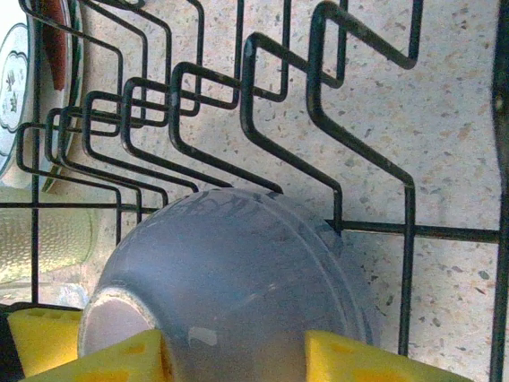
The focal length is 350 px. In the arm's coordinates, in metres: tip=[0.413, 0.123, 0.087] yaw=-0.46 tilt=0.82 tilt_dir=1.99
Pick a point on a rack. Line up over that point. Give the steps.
Rack: pixel (327, 15)
Going straight down, the gripper lands at: (240, 348)
Gap right in the image ≈ 0.028 m
Gap up in the image ≈ 0.078 m
Image right, in the arm's axes = (cos(yaw), sin(yaw)) = (cos(-0.46), sin(-0.46)) = (0.896, -0.444)
Image up, in the arm's axes = (-sin(yaw), cos(yaw)) = (0.444, 0.896)
Move = gap right * image right + gap up * image up = 0.028 * (0.896, -0.444) + 0.078 * (0.444, 0.896) = (0.060, 0.057) m
Target = tip + move = (0.413, 0.123) + (0.060, 0.057) = (0.473, 0.180) m
Distance to move = sqrt(0.060^2 + 0.057^2) = 0.083 m
Lined up to begin with (within 0.02 m)? 0.083 >= 0.02, so no
